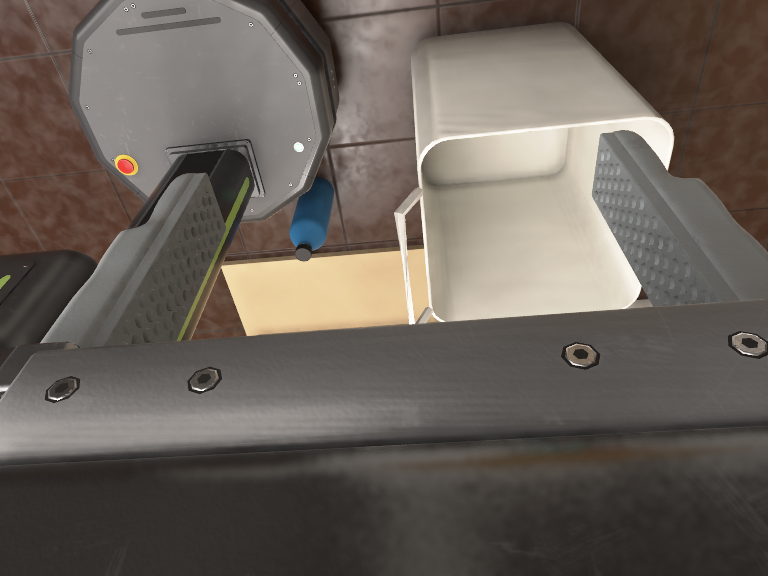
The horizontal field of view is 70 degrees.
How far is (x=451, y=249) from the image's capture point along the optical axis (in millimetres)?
1227

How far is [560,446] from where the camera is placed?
61mm

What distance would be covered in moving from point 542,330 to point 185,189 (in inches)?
4.47

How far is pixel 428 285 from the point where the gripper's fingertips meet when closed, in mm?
826

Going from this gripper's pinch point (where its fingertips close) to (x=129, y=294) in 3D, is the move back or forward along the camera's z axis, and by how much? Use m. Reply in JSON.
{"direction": "back", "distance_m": 0.045}

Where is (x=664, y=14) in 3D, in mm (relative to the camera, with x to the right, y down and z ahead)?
(614, -599, 1197)

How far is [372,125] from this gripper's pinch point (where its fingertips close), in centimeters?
126.5

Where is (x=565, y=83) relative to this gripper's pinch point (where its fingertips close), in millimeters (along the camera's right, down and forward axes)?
(299, -312, 755)

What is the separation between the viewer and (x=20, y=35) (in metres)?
1.251

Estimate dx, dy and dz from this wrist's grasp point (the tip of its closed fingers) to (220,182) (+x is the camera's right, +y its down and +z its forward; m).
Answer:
(-0.308, -0.165, 0.851)

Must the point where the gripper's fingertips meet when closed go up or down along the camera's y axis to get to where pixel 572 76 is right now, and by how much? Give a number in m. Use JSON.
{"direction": "up", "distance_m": 0.332}

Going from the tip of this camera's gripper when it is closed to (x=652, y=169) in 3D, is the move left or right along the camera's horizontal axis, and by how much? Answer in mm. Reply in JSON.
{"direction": "right", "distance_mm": 59}

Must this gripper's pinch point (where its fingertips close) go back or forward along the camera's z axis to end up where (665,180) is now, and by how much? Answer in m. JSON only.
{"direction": "back", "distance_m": 0.036}

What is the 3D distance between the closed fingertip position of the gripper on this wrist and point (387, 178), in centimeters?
132.5

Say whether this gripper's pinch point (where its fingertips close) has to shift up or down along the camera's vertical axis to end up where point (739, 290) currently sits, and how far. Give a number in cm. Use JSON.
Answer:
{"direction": "down", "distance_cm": 3.1}

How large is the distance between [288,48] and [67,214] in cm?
93.0

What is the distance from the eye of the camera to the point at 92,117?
3.605 feet

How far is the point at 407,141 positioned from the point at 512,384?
138.0cm

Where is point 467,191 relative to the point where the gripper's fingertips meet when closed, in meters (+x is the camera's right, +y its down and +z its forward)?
(0.212, -0.220, 1.259)

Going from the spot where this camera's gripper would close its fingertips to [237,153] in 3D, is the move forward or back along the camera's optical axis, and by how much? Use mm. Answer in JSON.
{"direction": "forward", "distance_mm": 952}
